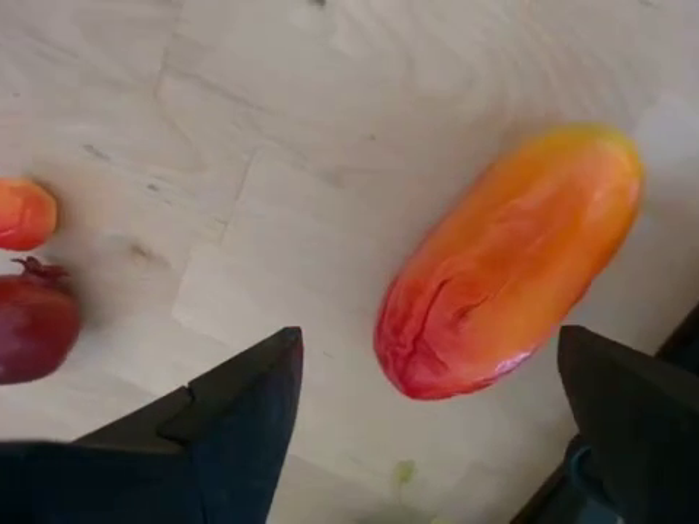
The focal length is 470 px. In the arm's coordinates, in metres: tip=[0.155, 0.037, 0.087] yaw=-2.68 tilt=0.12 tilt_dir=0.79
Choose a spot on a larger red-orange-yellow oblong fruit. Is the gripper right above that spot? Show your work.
Larger red-orange-yellow oblong fruit: at (500, 271)
Where the gripper would land: (432, 257)
Offset right in the image: about 0.022 m
Offset up in the image: about -0.001 m
Image right, in the arm's axes = (cos(yaw), sin(yaw)) = (cos(-2.68), sin(-2.68)) = (-0.895, -0.445)
Image up, in the arm's axes = (-sin(yaw), cos(yaw)) = (0.445, -0.895)
Move = offset right * image right + offset up * image up = 0.022 * (-0.895, -0.445) + (-0.001) * (0.445, -0.895) = (-0.020, -0.009) m
Target = tip + move = (0.155, 0.037) + (-0.020, -0.009) = (0.135, 0.028) m
Length of the move = sqrt((-0.020)^2 + (-0.009)^2) = 0.022 m
Lined up (within 0.02 m)? 0.022 >= 0.02, so no
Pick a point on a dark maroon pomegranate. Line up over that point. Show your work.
Dark maroon pomegranate: at (10, 322)
Where the gripper would land: (432, 257)
Offset right in the image: about -0.168 m
Offset up in the image: about -0.035 m
Image right, in the arm's axes = (cos(yaw), sin(yaw)) = (cos(-2.68), sin(-2.68)) = (-0.895, -0.445)
Image up, in the arm's axes = (-sin(yaw), cos(yaw)) = (0.445, -0.895)
Move = offset right * image right + offset up * image up = -0.168 * (-0.895, -0.445) + (-0.035) * (0.445, -0.895) = (0.135, 0.106) m
Target = tip + move = (0.155, 0.037) + (0.135, 0.106) = (0.290, 0.143) m
Length of the move = sqrt(0.135^2 + 0.106^2) = 0.172 m
Lined up before the move (within 0.02 m)? 0.172 >= 0.02, so no
